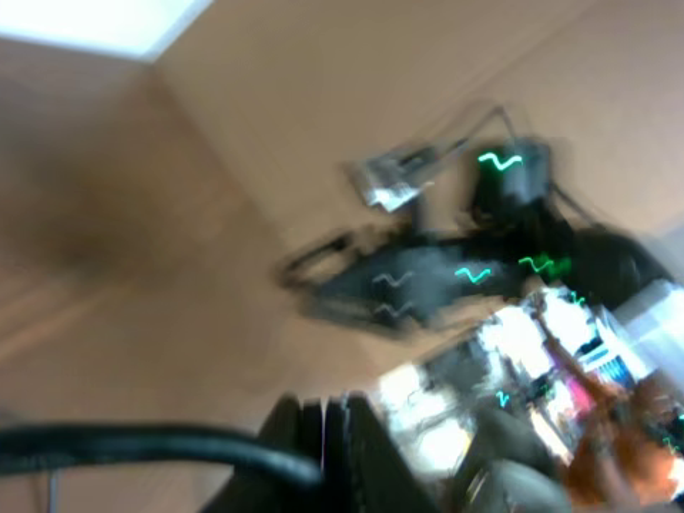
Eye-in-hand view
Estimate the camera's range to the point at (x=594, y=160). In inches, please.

32.5 in from the camera.

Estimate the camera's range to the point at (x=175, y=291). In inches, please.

22.2 in from the camera.

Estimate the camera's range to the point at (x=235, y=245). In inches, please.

29.4 in from the camera.

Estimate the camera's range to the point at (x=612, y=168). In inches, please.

32.4 in from the camera.

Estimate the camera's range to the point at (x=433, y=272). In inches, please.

12.6 in from the camera.

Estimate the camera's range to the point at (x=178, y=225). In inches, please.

25.2 in from the camera.

